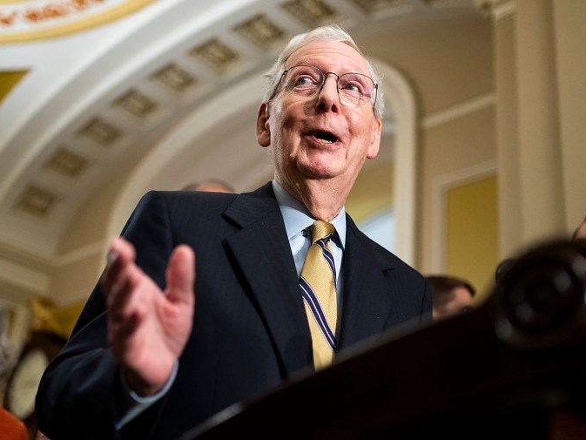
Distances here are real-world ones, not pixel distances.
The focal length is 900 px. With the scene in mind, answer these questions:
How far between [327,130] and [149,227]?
1.50ft

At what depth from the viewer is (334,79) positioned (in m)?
1.73

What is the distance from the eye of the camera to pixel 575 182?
354 centimetres

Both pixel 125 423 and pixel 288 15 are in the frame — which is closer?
pixel 125 423

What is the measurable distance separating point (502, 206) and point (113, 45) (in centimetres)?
456

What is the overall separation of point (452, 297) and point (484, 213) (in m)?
2.78

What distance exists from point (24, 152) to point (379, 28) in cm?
365

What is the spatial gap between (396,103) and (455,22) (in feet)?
2.46

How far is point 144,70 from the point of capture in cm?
765

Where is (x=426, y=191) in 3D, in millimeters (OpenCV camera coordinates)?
(947, -204, 6347)

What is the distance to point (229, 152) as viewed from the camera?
8540 mm

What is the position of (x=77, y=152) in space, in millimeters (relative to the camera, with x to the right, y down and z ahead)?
(-2084, -658, 8700)

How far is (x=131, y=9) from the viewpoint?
293 inches

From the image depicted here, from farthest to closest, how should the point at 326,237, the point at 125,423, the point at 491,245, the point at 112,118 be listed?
the point at 112,118, the point at 491,245, the point at 326,237, the point at 125,423

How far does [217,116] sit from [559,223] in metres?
4.94

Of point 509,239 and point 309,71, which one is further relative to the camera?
point 509,239

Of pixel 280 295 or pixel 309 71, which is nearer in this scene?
pixel 280 295

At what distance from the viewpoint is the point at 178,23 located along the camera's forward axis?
7.33 metres

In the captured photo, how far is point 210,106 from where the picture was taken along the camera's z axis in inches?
321

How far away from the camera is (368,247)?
166 centimetres

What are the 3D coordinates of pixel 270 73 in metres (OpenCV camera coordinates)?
(-0.05, -0.31, 1.90)

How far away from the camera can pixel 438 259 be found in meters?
5.99

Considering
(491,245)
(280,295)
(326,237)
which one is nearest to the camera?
(280,295)
